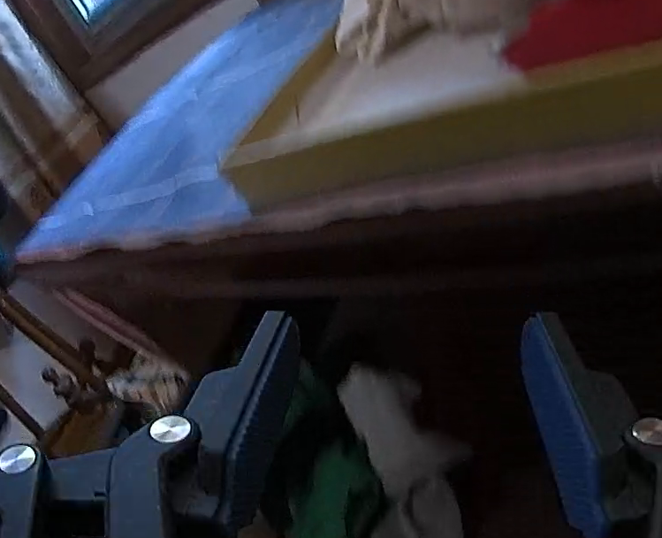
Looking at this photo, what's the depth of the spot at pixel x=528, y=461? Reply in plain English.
About 261 millimetres.

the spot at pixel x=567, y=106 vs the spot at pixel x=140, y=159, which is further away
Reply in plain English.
The spot at pixel x=140, y=159 is farther.

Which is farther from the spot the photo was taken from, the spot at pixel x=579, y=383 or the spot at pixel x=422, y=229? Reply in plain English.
The spot at pixel x=422, y=229 is the more distant one.

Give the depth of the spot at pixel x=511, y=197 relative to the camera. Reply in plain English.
The camera is 176 millimetres from the spot at pixel x=511, y=197.

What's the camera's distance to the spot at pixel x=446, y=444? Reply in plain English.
268 millimetres.

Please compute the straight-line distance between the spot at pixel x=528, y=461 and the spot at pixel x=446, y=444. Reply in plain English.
approx 45 millimetres

